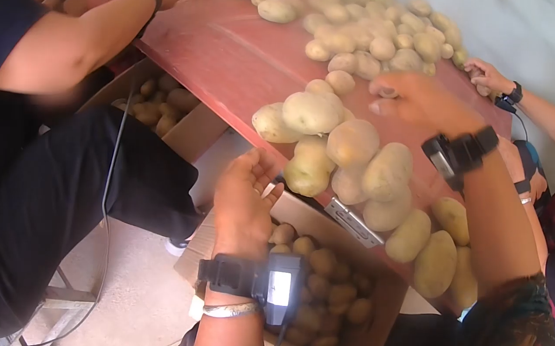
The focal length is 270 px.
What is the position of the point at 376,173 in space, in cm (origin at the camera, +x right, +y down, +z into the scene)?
(12.5, -0.2, 32.7)

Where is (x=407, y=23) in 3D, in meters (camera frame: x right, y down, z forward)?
(0.326, -0.407, 0.563)

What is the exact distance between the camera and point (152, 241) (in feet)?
2.31

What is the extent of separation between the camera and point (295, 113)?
13.71 inches

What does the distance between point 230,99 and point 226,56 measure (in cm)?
11.5

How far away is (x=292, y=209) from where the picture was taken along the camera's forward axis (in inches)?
25.40

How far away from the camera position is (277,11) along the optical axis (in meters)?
0.54

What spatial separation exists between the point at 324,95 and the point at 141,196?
1.082 feet

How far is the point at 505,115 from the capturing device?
656 millimetres

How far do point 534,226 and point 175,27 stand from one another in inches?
33.87

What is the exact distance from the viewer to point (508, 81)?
0.48 metres

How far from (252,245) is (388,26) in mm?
591

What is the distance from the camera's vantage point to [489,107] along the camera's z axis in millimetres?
646

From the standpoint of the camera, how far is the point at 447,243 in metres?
0.33

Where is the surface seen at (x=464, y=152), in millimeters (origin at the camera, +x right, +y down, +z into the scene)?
(182, -26, 218)

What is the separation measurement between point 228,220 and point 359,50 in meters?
0.45

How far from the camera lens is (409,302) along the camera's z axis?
1.571ft
